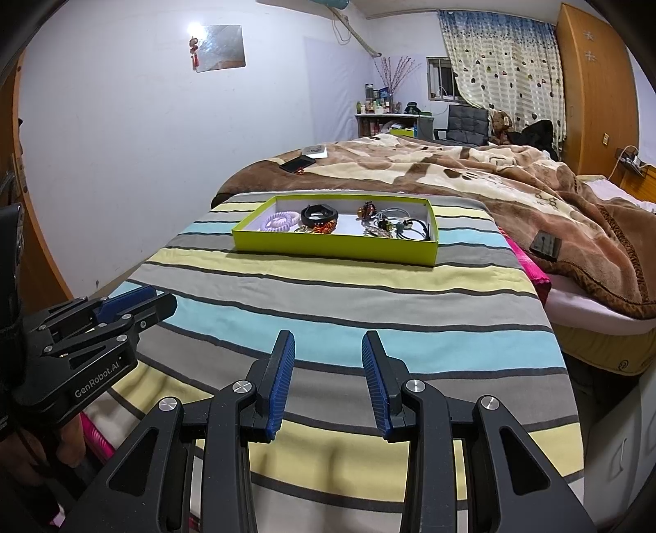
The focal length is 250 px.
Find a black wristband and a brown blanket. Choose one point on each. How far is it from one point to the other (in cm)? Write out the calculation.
Black wristband: at (329, 213), depth ~ 40.6 cm
Brown blanket: at (529, 193), depth ~ 68.2 cm
Offset across the image ~ 78.7 cm
Depth offset = 68.2 - 40.6 = 27.6 cm
Straight-line distance = sqrt(offset across the image**2 + depth offset**2) = sqrt(78.7**2 + 27.6**2) = 83.4 cm
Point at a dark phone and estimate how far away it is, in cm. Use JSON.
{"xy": [301, 161], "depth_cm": 101.4}
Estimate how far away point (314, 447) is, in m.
0.14
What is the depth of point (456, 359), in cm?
17.9
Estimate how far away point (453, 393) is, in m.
0.15
